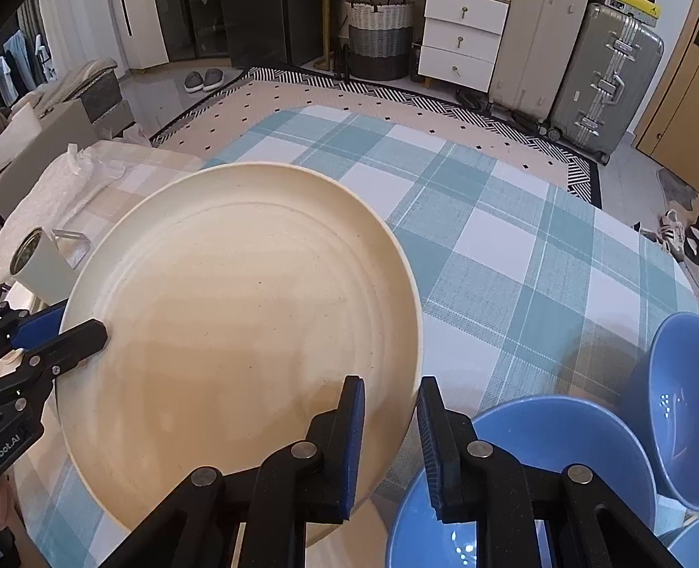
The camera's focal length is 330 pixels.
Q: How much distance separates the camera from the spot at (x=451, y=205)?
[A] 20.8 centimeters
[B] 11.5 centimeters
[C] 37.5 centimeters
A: [C]
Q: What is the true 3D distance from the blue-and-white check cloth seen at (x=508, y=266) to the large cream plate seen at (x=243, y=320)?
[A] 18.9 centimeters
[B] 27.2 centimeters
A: [B]
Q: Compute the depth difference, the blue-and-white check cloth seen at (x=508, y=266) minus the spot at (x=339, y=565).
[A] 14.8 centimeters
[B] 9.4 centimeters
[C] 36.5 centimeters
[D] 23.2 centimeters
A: [A]
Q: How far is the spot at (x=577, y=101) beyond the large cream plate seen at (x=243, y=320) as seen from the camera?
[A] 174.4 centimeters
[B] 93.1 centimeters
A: [B]
